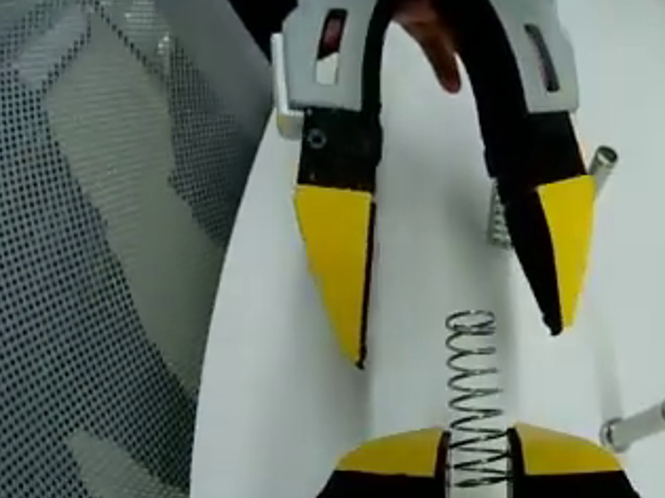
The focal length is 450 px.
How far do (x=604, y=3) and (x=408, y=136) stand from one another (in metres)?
0.311

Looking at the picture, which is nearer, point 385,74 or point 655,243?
point 655,243

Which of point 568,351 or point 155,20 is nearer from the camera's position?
point 568,351

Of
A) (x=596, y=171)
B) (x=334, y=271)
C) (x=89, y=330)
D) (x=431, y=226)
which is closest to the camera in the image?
(x=334, y=271)

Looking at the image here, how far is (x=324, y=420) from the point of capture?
0.187m

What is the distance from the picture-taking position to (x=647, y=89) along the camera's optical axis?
277mm

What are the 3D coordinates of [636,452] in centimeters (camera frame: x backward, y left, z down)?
(-15.1, -12.8, 9.5)

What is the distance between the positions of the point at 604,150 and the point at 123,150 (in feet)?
0.808

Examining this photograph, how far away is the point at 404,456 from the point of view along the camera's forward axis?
0.094 meters

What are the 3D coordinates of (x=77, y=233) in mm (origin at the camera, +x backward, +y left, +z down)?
(-200, 132, -6)

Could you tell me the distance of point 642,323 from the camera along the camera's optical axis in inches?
7.18

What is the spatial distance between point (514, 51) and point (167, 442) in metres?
0.242

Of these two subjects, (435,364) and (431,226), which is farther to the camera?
(431,226)

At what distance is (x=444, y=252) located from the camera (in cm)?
22.3

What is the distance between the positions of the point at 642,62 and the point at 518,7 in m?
0.285

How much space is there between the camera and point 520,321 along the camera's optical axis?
19.6 centimetres

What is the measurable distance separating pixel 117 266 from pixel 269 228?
0.288 feet

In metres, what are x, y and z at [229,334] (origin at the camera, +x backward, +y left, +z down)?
(-0.216, 0.053, 0.041)

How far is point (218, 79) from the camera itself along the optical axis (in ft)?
0.917

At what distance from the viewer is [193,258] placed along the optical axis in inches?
10.19

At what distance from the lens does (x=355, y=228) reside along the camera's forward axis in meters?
0.119

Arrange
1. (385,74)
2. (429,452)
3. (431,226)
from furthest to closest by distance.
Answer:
(385,74) → (431,226) → (429,452)

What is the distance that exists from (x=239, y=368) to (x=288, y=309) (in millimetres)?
38
